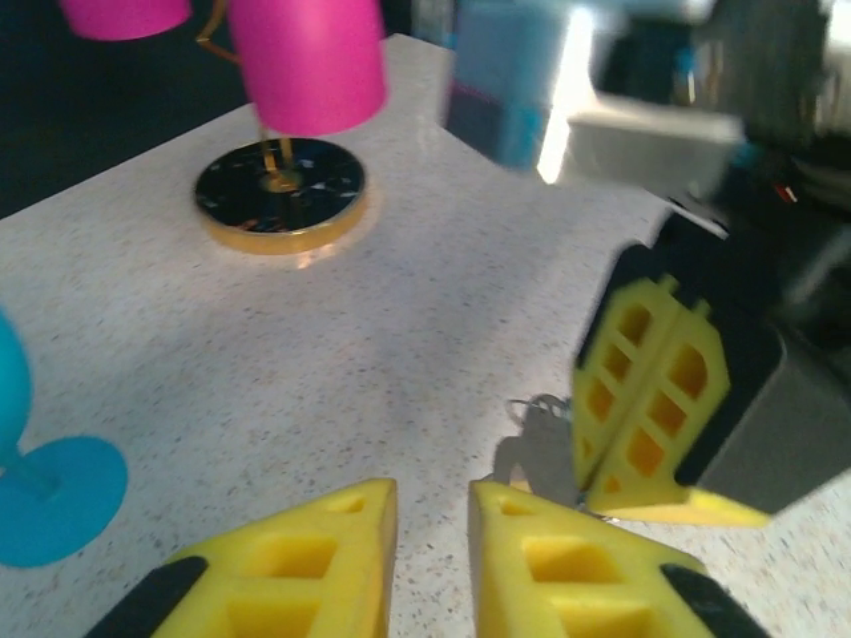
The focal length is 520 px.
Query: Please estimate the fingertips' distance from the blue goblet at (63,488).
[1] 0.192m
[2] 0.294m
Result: 2
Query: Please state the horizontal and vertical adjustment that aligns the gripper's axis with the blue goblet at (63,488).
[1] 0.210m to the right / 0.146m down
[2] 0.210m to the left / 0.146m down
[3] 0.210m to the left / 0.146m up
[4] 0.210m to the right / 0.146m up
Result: 2
